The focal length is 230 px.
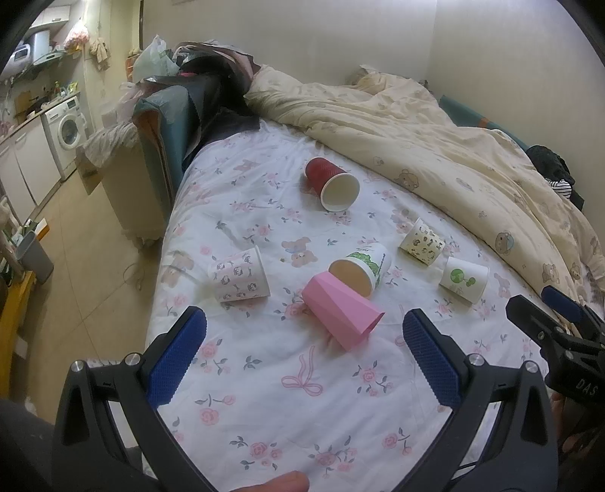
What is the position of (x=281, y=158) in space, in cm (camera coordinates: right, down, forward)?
(-5.9, -22.2, 58.1)

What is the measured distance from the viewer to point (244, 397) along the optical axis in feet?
0.691

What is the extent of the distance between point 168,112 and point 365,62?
4.760 feet

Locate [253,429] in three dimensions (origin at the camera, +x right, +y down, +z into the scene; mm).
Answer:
(-53, 196, 183)

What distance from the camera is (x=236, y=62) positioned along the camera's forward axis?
2.887 ft

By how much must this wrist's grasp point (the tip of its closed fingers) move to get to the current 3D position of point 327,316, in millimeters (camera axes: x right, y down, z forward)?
(28, 53, 138)

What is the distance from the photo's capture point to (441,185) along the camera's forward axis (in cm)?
47.2

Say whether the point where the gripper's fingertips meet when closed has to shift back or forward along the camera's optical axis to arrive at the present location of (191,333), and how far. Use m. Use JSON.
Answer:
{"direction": "back", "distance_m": 0.037}

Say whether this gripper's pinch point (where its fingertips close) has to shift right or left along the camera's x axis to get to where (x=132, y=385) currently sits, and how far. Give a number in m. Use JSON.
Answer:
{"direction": "left", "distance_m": 0.055}

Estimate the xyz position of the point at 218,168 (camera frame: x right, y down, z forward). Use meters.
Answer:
(-0.201, -0.176, 0.502)

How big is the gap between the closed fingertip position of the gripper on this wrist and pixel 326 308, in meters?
0.146

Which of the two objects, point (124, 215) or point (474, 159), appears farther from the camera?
point (124, 215)

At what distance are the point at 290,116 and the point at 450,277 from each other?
0.735m

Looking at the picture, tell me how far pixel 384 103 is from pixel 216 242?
111.1cm

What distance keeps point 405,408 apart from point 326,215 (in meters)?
0.362

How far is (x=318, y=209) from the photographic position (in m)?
0.466

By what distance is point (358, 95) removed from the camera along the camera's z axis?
40.62 inches

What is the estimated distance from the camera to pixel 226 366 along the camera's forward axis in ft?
0.767

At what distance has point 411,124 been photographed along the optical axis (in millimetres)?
810

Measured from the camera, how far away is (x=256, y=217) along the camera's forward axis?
16.49 inches

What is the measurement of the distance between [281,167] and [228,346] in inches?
16.90

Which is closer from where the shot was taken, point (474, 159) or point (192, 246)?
point (192, 246)

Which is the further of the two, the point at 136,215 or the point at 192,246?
the point at 136,215

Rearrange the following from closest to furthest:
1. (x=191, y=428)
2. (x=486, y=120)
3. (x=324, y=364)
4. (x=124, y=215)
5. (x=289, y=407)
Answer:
(x=191, y=428) → (x=289, y=407) → (x=324, y=364) → (x=124, y=215) → (x=486, y=120)

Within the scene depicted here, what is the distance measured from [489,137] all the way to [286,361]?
1050 millimetres

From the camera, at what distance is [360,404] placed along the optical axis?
22.2 cm

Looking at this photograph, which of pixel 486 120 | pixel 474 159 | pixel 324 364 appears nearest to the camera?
pixel 324 364
